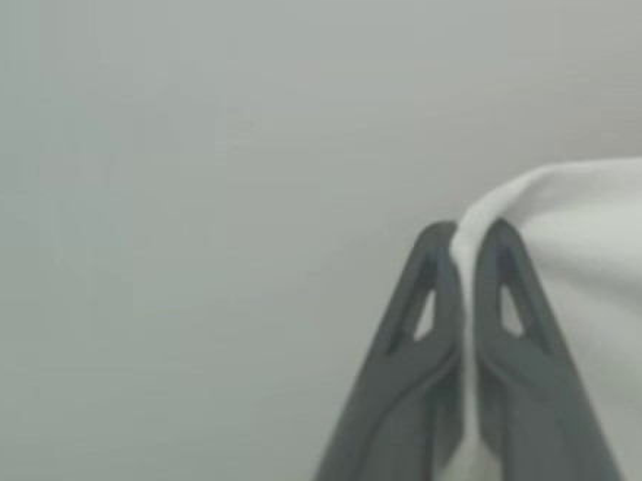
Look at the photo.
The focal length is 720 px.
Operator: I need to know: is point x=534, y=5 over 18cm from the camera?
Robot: yes
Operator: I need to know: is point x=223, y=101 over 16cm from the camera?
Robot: yes
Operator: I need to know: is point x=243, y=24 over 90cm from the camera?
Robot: no
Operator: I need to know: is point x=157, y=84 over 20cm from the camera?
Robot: yes
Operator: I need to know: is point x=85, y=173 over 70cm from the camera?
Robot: no
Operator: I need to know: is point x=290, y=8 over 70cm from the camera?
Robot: no
